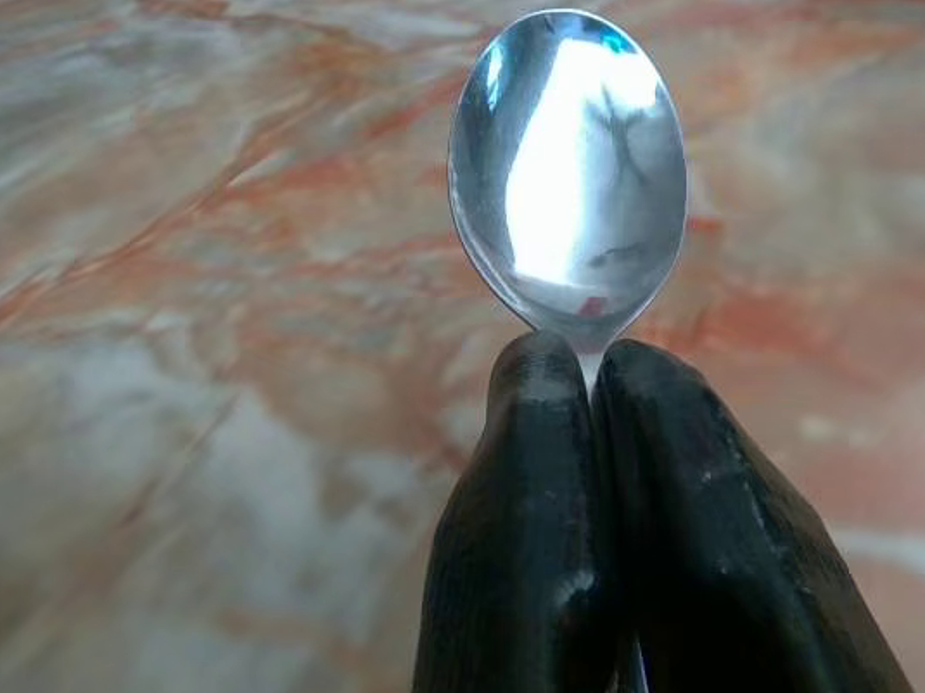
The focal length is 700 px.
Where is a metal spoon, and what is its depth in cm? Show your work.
Position in the image: (564, 171)
Edges: (470, 73), (668, 271)
Size in pixels = √((668 − 470)² + (271 − 73)²) = 280 px
Physical size ≈ 4.8 cm
Distance = focal length × physical size / size in pixels = 700 × 4.8 / 280 = 12.0 cm
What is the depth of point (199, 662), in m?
0.134
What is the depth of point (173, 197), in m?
0.263
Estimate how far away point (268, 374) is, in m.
0.191
